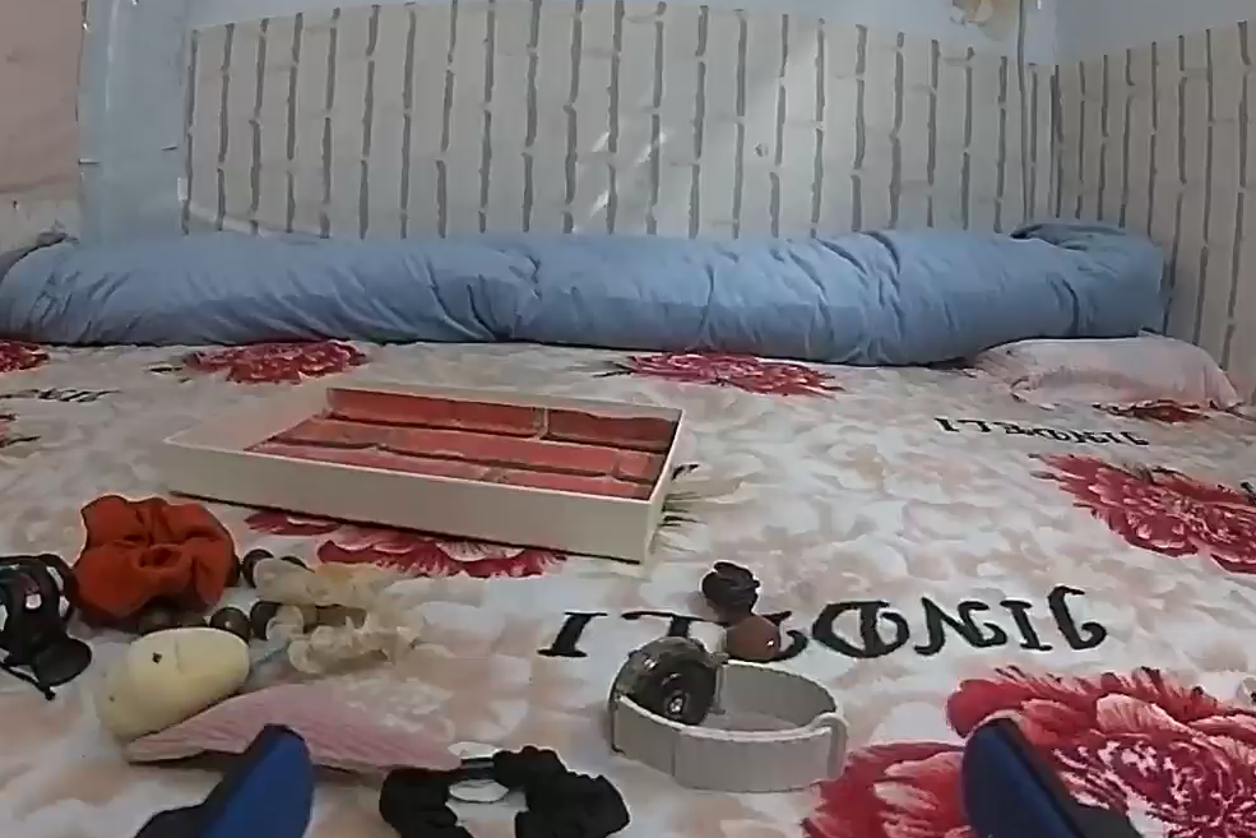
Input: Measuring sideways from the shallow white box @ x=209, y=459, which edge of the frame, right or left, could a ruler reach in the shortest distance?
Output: Left.
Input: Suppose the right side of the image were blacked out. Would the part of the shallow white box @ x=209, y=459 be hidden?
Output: No.
